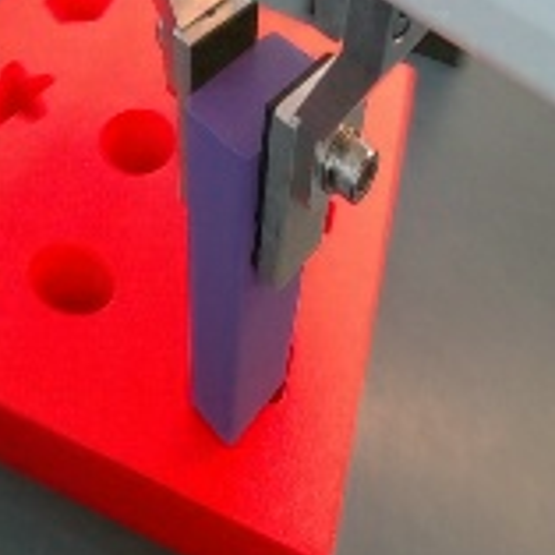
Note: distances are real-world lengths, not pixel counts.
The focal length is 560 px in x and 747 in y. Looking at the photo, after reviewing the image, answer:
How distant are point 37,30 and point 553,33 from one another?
28.9 centimetres

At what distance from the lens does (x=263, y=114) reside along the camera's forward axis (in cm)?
12.9

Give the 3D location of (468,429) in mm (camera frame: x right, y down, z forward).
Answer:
(93, 57, 281)

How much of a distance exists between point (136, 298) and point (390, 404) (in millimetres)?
134

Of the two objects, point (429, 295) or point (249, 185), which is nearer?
point (249, 185)

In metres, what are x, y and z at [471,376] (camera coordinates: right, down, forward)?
(0.100, 0.039, 0.297)

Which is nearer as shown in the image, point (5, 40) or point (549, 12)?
point (549, 12)

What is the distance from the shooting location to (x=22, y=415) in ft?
0.619

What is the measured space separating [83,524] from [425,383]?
17.5 centimetres

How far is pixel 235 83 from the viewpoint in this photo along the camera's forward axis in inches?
5.26

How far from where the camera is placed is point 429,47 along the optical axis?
0.429 meters

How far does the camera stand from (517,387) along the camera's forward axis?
300mm

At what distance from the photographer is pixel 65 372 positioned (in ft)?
0.653

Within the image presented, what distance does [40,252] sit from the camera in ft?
0.735

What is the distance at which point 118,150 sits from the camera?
279 mm

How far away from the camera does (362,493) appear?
0.254m

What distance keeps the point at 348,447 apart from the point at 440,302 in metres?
0.132

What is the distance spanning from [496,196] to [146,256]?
239mm

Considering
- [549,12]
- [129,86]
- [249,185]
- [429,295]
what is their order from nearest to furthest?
[549,12] → [249,185] → [129,86] → [429,295]

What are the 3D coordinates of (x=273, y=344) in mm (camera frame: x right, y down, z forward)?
(-1, 17, 182)

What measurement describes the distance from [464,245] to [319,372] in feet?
0.525

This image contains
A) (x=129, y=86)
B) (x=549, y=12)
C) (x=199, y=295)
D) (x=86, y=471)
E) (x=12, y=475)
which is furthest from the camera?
(x=129, y=86)
